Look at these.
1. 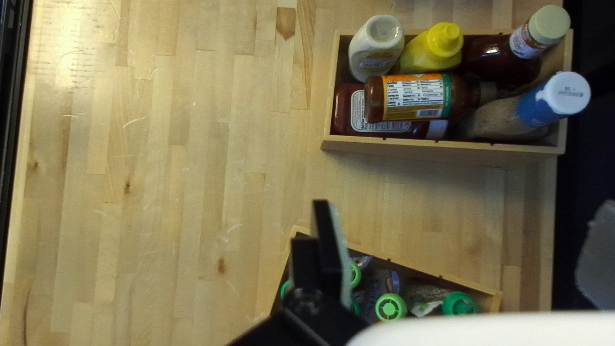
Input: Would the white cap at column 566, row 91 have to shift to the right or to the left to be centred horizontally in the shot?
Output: left
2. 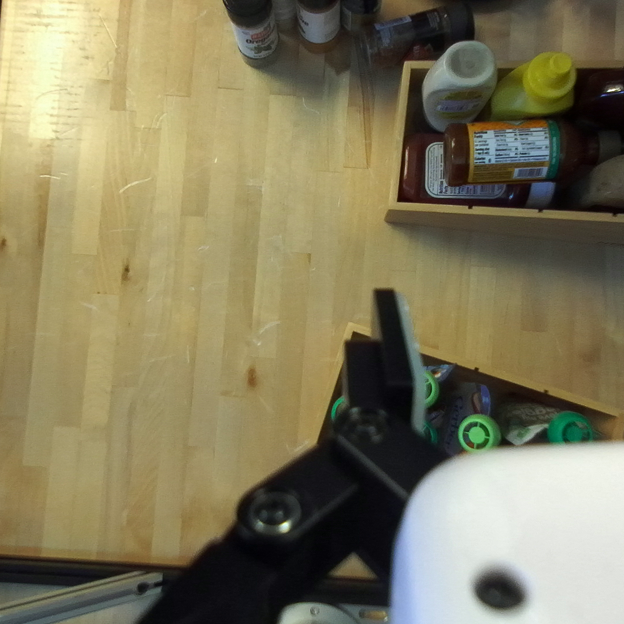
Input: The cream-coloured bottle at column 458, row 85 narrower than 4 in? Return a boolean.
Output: true
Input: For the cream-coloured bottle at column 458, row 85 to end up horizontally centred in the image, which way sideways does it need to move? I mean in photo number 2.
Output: left
